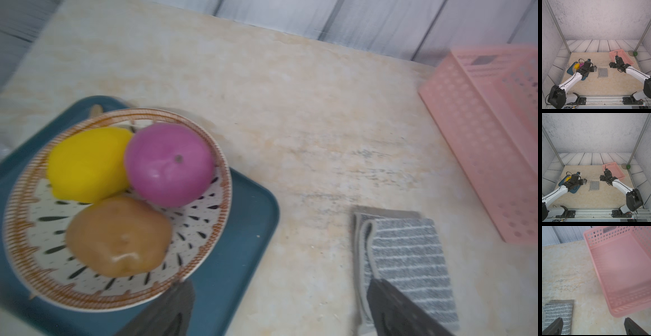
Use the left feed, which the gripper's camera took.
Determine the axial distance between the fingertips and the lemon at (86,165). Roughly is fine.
4 in

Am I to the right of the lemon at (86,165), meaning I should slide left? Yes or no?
Yes

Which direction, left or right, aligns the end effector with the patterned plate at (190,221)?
Left

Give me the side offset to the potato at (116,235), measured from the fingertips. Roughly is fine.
5 in left

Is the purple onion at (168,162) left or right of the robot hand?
Left

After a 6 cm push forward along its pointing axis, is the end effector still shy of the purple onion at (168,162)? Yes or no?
Yes

